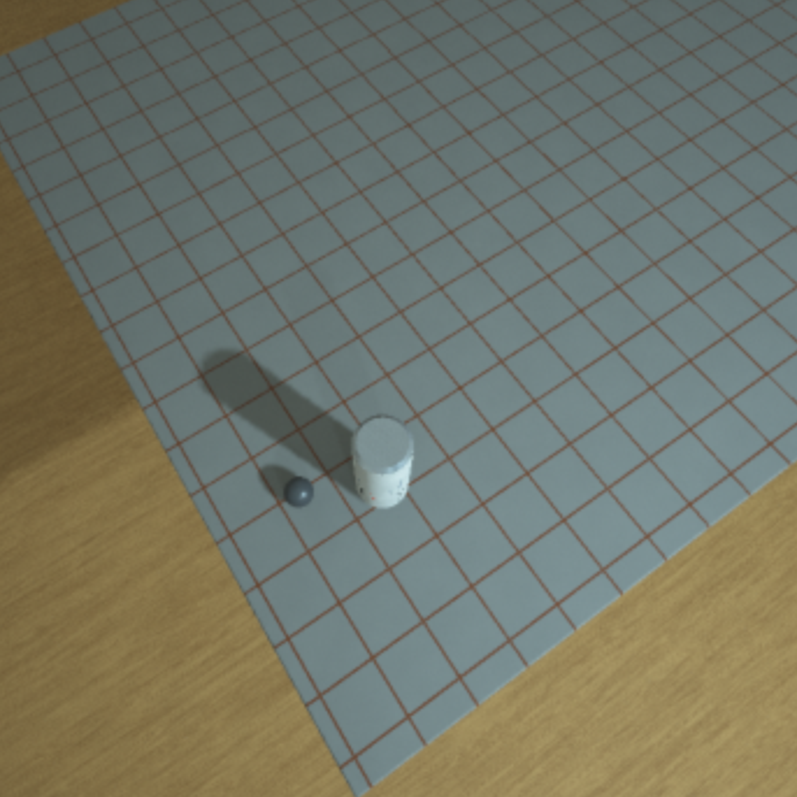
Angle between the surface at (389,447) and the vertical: 90 deg
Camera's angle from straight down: 22 deg
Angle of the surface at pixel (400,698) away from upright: 90 deg
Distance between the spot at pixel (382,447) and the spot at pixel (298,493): 13.3 centimeters
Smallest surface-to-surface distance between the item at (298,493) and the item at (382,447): 4.3 centimeters
